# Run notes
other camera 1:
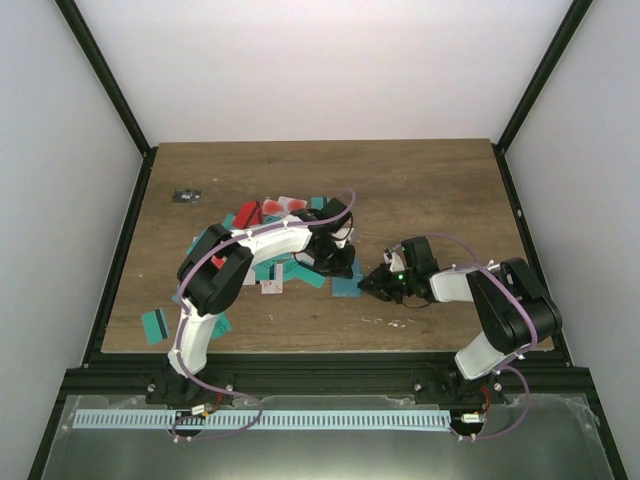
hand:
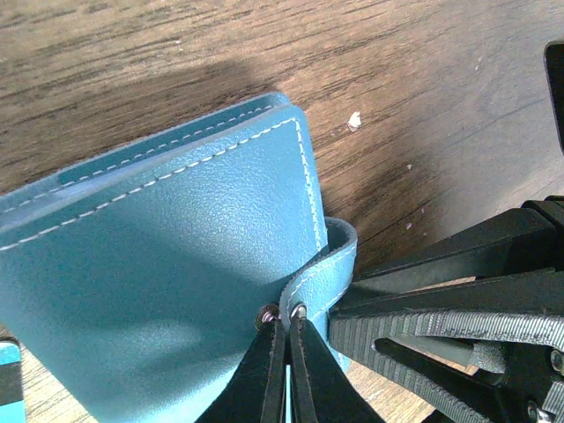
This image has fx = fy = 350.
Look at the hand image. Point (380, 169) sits 125mm from the camera.
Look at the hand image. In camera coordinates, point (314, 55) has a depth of 95mm.
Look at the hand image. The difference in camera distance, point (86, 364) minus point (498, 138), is -86mm.
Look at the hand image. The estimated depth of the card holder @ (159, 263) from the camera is 72mm.
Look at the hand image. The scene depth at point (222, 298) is 84mm.
